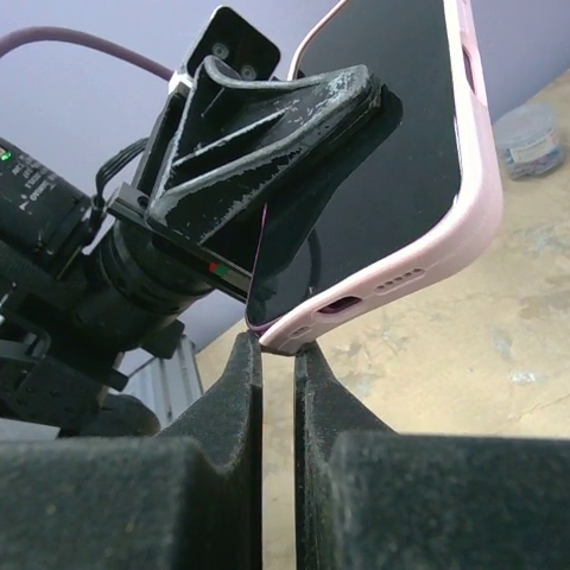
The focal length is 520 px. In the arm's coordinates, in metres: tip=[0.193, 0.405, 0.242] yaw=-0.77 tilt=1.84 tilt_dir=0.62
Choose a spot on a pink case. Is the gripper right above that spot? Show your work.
Pink case: at (453, 244)
Where the gripper would land: (280, 345)
Offset right in the picture ~ 0.055 m
Offset up in the picture ~ -0.035 m, after correcting for the viewing angle (in raw pixels, the point is above the landing spot)
Picture right, in the arm's axes = (cos(yaw), sin(yaw)) = (cos(-0.77), sin(-0.77)) = (0.718, -0.696)
Picture up, in the arm's axes = (-sin(yaw), cos(yaw)) = (0.696, 0.718)
Move = offset right * picture right + offset up * picture up = 0.055 * (0.718, -0.696) + (-0.035) * (0.696, 0.718) = (0.015, -0.063) m
Goal = tip + move = (0.193, 0.405) + (0.015, -0.063) = (0.208, 0.342) m
Length of the move = sqrt(0.015**2 + (-0.063)**2) = 0.065 m
Lined up (within 0.02 m)? 0.065 >= 0.02, so no
